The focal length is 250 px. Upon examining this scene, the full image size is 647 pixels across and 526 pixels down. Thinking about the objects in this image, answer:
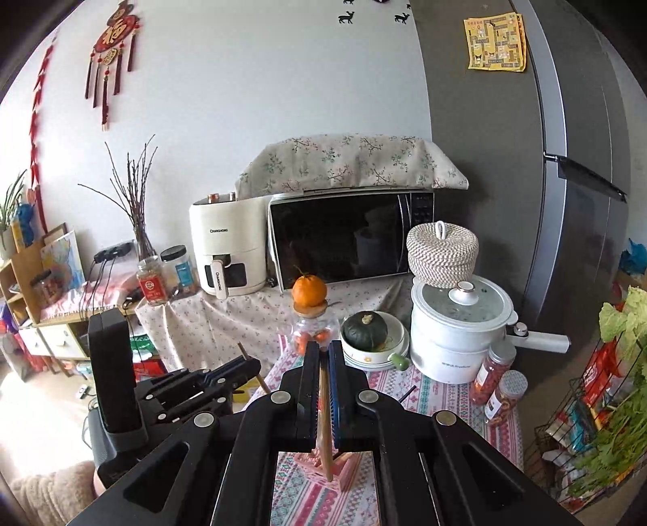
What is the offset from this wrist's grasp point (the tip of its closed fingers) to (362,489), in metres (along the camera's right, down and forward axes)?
(0.062, 0.305, 0.179)

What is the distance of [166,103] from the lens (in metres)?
0.623

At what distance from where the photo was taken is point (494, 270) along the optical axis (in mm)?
629

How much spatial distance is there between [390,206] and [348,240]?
0.145m

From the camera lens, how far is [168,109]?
63.6cm

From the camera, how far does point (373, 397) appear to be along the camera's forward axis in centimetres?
7.3

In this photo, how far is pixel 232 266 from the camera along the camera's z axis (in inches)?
26.83

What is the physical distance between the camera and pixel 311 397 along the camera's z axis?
0.075m

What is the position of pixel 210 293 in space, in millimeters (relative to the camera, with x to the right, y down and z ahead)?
(-362, 29, 725)

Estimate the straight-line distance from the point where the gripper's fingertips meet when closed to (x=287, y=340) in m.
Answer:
0.643

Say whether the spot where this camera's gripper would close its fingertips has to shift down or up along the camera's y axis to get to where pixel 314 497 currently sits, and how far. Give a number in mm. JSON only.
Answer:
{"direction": "down", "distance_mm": 315}

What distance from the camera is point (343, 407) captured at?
7.1 cm

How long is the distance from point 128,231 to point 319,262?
882mm

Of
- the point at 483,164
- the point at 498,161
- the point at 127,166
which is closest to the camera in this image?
the point at 498,161

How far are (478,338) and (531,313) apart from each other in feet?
0.908

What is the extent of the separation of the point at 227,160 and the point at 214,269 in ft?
1.471

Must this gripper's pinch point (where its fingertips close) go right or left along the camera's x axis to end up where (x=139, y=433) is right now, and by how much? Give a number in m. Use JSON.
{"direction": "left", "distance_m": 0.126}

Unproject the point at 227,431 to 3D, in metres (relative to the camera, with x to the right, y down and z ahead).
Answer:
(-0.029, 0.043, 0.060)

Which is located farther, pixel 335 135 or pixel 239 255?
pixel 239 255

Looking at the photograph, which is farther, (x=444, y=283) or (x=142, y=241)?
(x=142, y=241)

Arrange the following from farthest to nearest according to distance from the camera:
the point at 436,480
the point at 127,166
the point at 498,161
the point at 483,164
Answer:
the point at 127,166 → the point at 483,164 → the point at 498,161 → the point at 436,480

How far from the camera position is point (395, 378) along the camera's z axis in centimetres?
52.5

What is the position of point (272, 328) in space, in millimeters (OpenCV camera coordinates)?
(-168, 141, 778)

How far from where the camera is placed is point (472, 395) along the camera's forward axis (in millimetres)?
425

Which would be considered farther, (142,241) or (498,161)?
(142,241)

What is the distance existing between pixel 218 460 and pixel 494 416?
505mm

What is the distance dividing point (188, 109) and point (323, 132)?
535 millimetres
